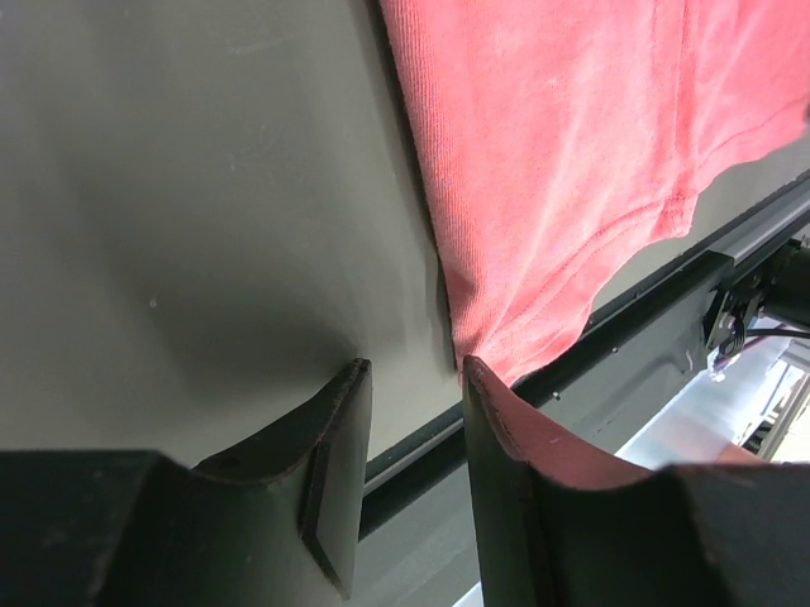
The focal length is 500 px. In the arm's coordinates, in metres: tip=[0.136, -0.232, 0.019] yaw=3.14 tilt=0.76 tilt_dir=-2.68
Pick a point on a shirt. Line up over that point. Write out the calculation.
Shirt: pixel (570, 152)
Going straight down, the gripper lands at: (391, 350)
Error right in the image ≈ 0.067 m
Error up in the image ≈ 0.052 m
Image right, in the arm's axes = (cos(yaw), sin(yaw)) = (cos(3.14), sin(3.14)) = (-1.000, 0.002)
Image up, in the arm's axes = (-sin(yaw), cos(yaw)) = (-0.002, -1.000)
Move = error right × image right + error up × image up = 0.067 × (-1.000, 0.002) + 0.052 × (-0.002, -1.000) = (-0.067, -0.052) m
Target = tip + move = (0.136, -0.232) + (-0.067, -0.052) = (0.069, -0.284) m
Distance to move = √((-0.067)² + (-0.052)²) = 0.085 m
Lined up already (within 0.02 m)? 0.085 ≥ 0.02, so no
